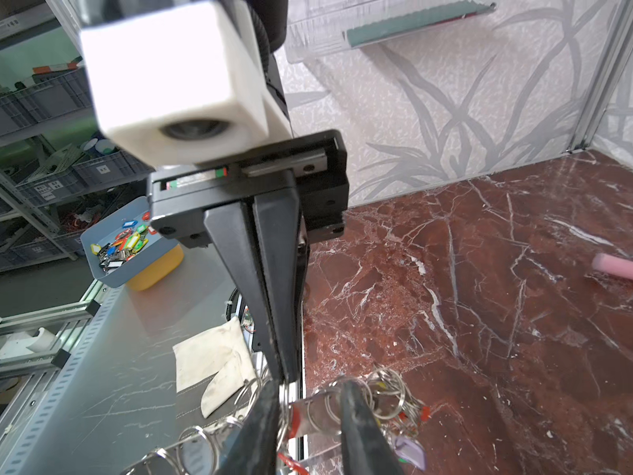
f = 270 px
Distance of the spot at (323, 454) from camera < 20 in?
yep
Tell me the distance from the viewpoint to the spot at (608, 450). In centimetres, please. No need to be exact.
30 cm
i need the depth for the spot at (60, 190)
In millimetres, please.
1927 mm
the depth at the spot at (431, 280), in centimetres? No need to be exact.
49 cm
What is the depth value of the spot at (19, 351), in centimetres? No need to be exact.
57 cm
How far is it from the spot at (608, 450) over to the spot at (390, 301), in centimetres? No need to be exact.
28 cm
